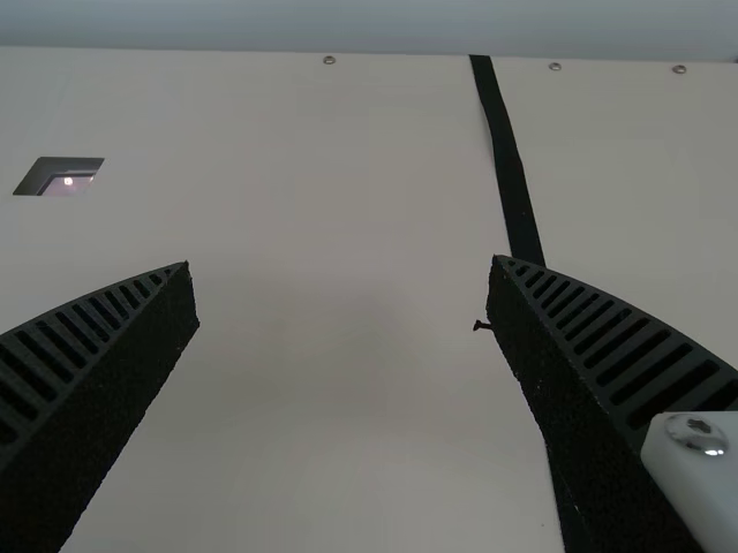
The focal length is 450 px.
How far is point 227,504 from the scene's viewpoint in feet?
0.800

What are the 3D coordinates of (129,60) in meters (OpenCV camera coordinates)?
(-0.278, -0.249, 0.518)

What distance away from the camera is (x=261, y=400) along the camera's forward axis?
0.278 meters

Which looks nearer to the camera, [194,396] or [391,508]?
[391,508]

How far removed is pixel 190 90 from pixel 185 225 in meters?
0.199

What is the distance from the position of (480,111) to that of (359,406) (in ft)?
1.073

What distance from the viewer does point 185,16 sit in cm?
54.1

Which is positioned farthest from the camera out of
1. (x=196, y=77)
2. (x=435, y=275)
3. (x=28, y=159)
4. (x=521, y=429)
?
(x=196, y=77)

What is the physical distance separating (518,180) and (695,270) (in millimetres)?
152

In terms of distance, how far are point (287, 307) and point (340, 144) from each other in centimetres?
18.2

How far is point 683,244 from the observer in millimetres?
353

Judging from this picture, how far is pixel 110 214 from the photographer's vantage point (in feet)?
1.221

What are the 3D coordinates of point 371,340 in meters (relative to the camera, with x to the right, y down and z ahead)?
(0.001, 0.043, 0.302)

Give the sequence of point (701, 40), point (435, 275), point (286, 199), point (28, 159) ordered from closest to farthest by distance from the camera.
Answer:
point (435, 275) < point (286, 199) < point (28, 159) < point (701, 40)

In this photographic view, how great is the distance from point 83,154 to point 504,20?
47.9 cm

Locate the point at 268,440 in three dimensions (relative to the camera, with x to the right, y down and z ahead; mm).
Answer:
(-60, 96, 264)

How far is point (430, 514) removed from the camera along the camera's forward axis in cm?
24.0

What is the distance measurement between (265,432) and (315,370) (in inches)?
1.88

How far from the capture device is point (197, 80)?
0.491 metres

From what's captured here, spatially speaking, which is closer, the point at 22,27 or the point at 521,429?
the point at 521,429

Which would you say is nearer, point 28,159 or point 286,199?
point 286,199

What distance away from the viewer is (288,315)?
0.314m

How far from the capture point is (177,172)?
15.86 inches
